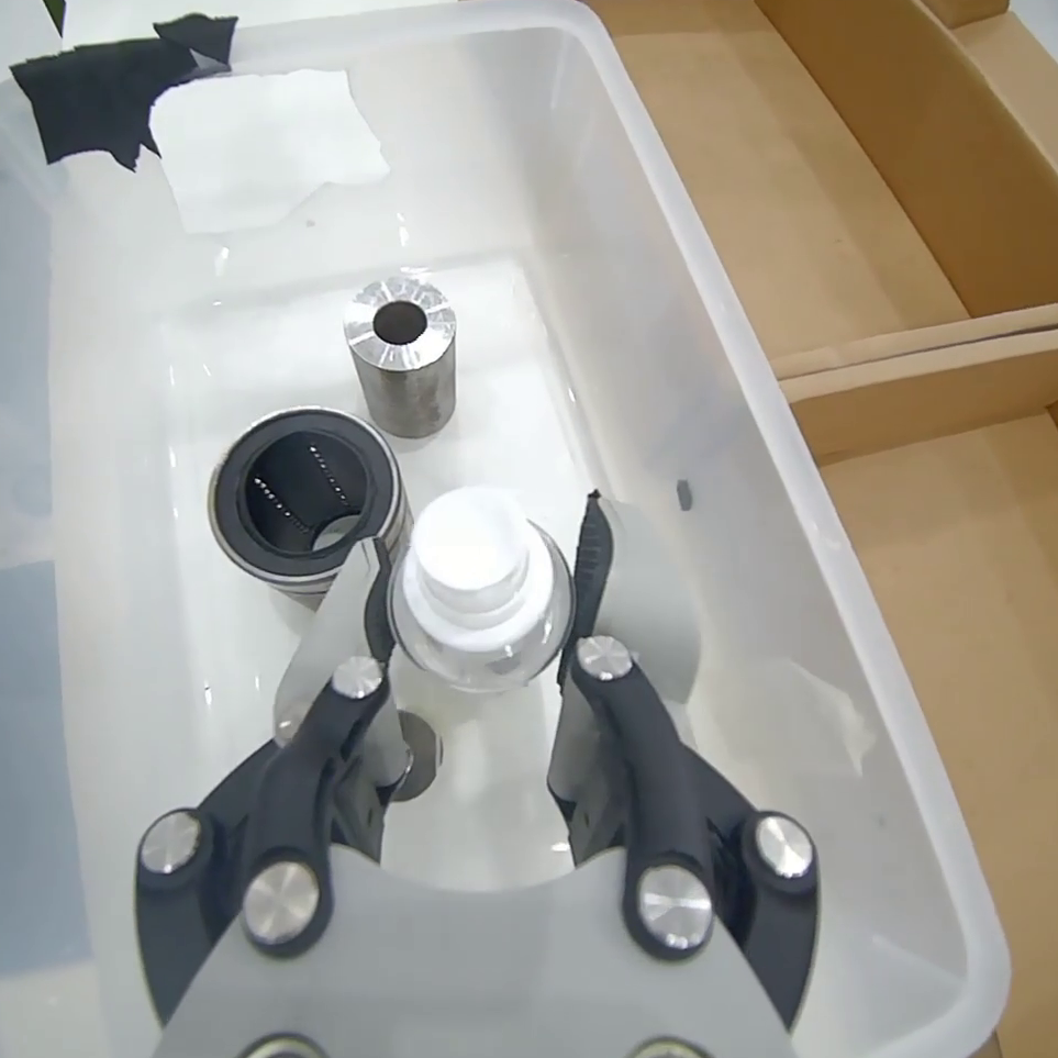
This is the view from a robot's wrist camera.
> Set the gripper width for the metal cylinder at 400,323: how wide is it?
approximately 3.4 centimeters
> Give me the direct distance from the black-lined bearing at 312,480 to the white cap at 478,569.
approximately 10.1 centimeters
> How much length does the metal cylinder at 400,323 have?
approximately 5.9 centimeters
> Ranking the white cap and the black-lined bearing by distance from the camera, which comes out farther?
the black-lined bearing
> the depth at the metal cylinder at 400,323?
approximately 18.2 centimeters
